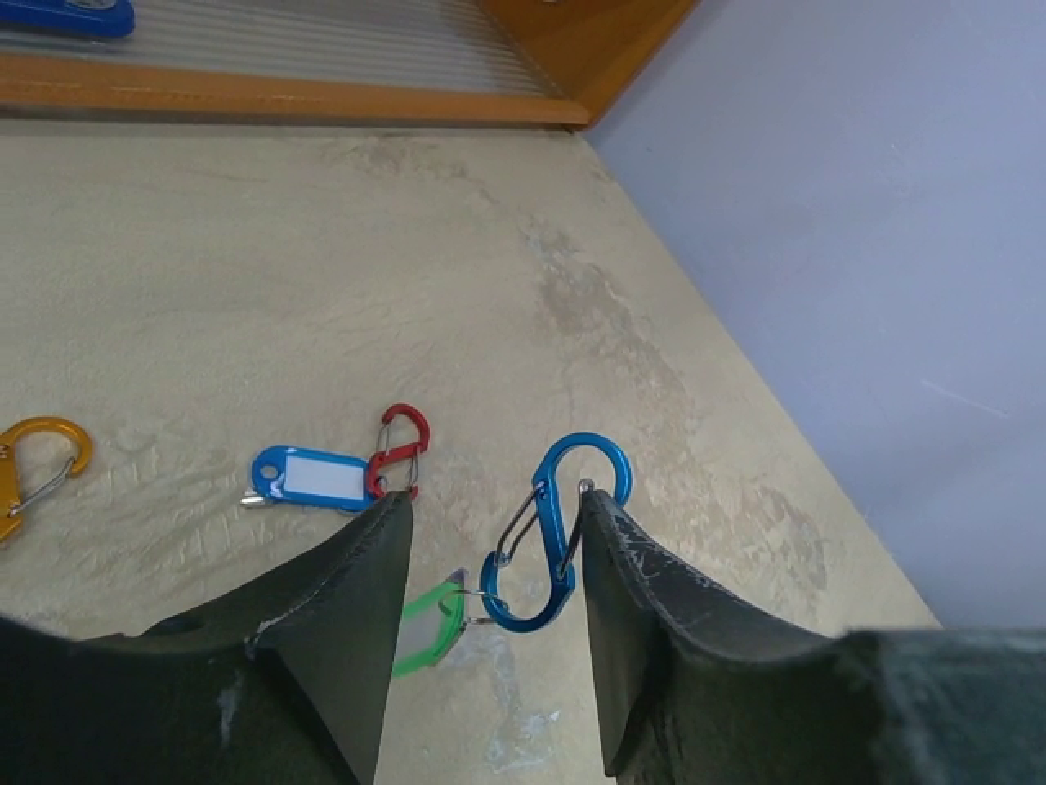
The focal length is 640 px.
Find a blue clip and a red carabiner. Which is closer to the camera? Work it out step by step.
Blue clip: at (296, 475), depth: about 23.3 cm
Red carabiner: at (409, 450), depth: about 26.7 cm
Compare the depths: 23.3 < 26.7
Closer to the camera: blue clip
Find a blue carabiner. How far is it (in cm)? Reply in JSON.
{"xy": [546, 494], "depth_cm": 14.9}
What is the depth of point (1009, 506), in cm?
45.8
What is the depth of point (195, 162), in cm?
28.1
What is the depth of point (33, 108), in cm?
24.6
